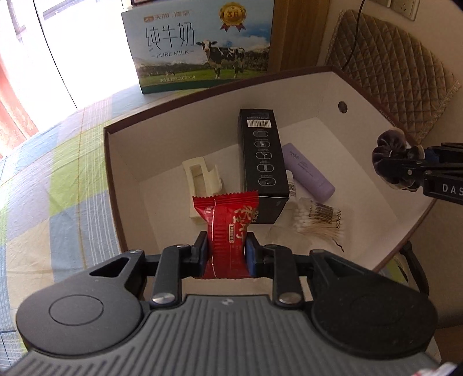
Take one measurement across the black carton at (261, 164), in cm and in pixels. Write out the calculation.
True span ≈ 14.6 cm
Opposite edges: (253, 109), (270, 223)
Apparent span = sqrt((270 - 253)^2 + (223 - 109)^2) = 115 px
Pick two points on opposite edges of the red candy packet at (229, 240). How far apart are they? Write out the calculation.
True span ≈ 5.2 cm
Opposite edges: (225, 194), (233, 278)
Apparent span = sqrt((233 - 225)^2 + (278 - 194)^2) = 84 px
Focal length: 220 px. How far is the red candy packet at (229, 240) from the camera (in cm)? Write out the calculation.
Depth = focal length * true span / apparent span = 220 * 5.2 / 84 = 13.6 cm
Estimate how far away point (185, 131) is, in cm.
26.9
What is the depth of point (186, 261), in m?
0.096
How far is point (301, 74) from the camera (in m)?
0.273
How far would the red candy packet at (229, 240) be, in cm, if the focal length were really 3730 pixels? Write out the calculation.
Depth = focal length * true span / apparent span = 3730 * 5.2 / 84 = 230.9 cm
